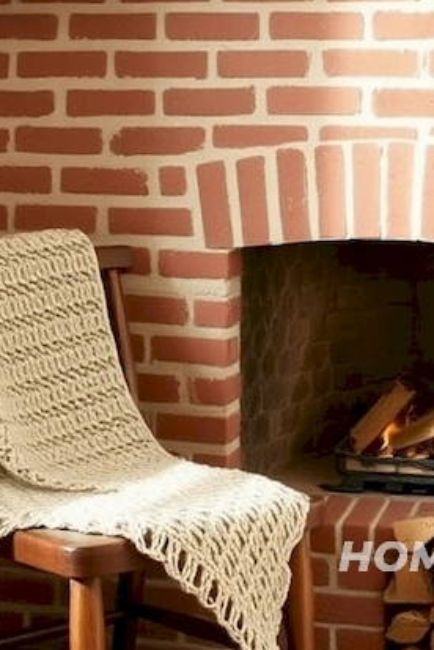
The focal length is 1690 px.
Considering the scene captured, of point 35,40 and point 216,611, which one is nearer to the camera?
point 216,611

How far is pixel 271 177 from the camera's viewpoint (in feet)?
10.8

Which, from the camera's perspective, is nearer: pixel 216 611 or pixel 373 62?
pixel 216 611

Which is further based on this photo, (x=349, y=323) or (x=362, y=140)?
(x=349, y=323)

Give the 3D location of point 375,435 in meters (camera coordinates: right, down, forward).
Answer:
(0.34, 0.23, 3.62)

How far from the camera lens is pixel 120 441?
10.2ft

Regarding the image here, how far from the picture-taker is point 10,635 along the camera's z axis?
320cm

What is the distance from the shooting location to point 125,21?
10.9ft

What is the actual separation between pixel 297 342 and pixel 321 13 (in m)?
0.91

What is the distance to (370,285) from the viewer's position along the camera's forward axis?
3.98m

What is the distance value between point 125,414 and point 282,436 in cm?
72

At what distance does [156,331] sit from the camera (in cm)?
340

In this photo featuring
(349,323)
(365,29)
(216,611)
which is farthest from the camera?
(349,323)

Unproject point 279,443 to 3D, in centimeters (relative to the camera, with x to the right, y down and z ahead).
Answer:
(14, 26, 376)

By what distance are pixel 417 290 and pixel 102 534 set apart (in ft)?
4.99

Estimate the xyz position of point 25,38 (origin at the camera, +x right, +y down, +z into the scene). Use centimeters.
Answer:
(-39, -58, 339)

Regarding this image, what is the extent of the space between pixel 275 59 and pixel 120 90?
325 mm

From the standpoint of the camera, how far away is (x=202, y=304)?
3363 millimetres

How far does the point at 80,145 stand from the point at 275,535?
3.27 feet

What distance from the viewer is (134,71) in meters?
3.34

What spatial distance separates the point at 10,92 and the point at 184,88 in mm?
370

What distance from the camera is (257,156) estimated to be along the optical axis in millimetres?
3302

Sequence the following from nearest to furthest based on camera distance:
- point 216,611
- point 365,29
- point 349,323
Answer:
point 216,611 < point 365,29 < point 349,323
